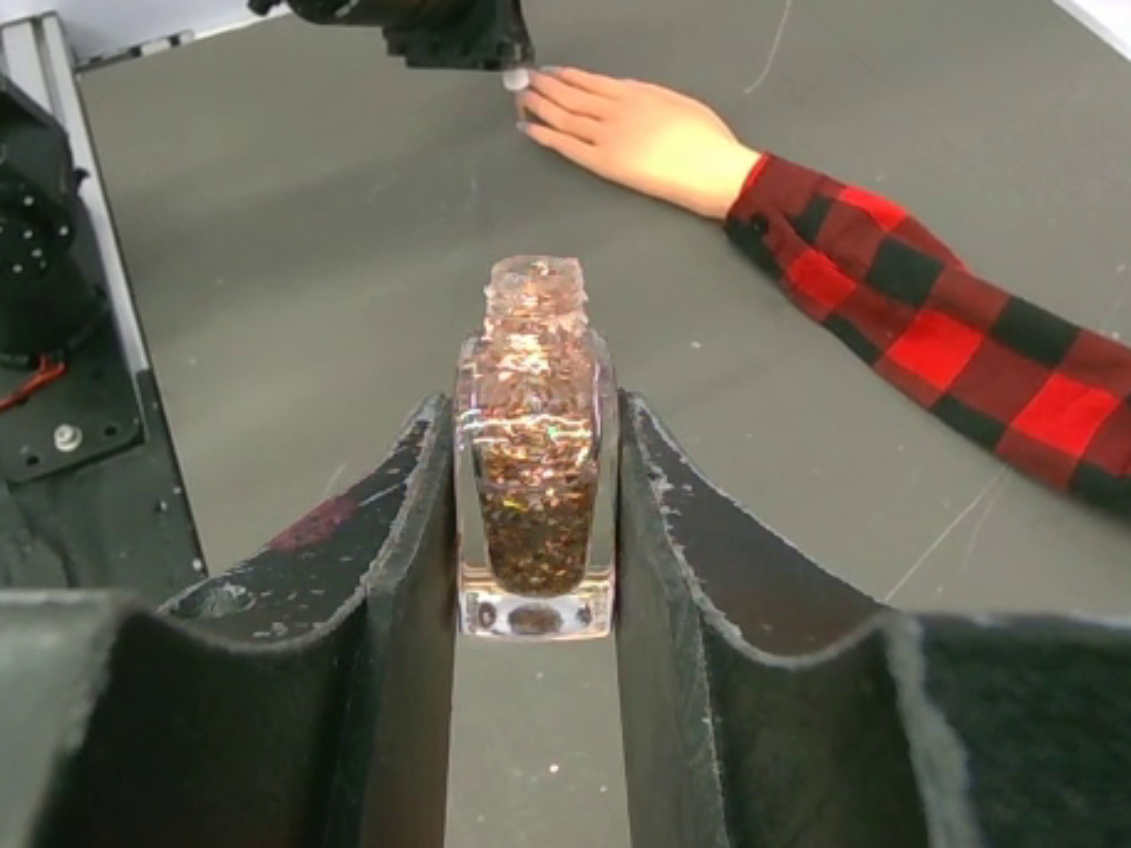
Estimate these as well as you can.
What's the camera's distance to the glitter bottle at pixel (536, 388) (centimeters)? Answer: 12.0 cm or so.
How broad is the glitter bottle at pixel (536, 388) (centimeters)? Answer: Just about 2.0 cm.
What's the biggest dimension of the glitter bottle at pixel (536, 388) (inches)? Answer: It's about 2.1 in long.
